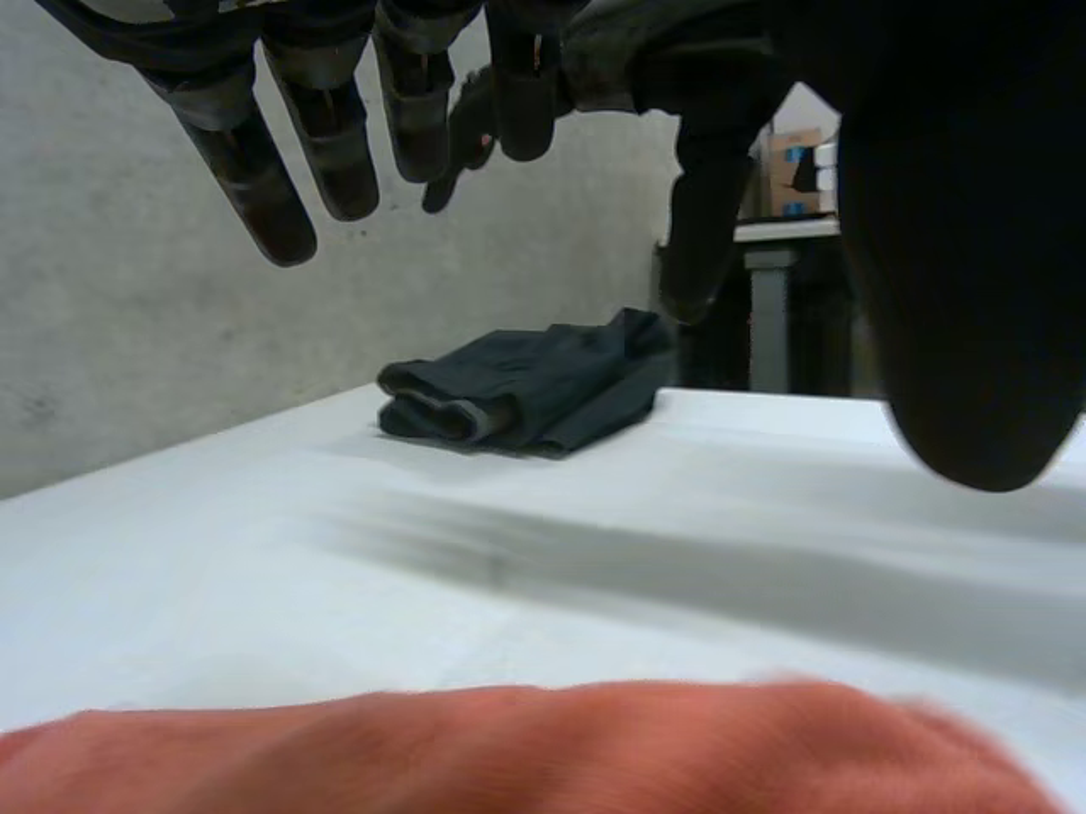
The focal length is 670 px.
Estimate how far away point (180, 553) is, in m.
0.437
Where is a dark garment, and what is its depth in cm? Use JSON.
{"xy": [555, 389], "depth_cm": 55.8}
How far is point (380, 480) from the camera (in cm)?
53.9
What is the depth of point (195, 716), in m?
0.254
